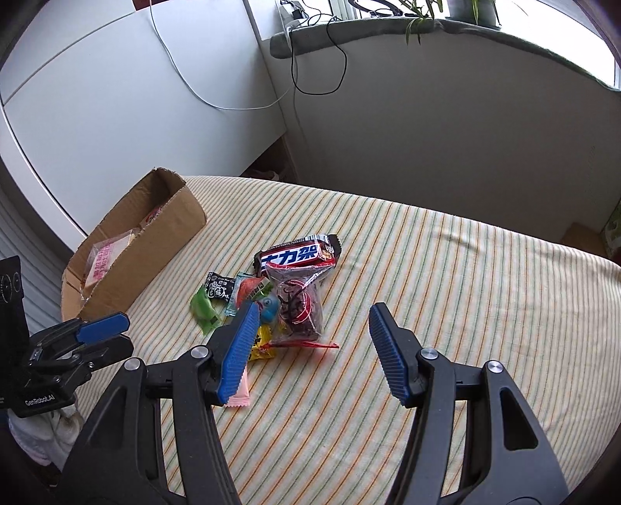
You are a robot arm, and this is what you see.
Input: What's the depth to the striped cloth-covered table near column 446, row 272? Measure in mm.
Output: 176 millimeters.
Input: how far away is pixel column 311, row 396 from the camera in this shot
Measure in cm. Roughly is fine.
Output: I'd estimate 14 centimeters.
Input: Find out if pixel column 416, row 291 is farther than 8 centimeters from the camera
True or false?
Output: true
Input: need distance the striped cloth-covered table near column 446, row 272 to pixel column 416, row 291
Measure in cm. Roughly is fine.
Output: Around 3 centimeters, point to point.
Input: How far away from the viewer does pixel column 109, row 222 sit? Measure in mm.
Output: It's 295 millimeters away.
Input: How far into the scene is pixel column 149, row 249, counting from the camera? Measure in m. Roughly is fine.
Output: I'd estimate 0.23 meters.
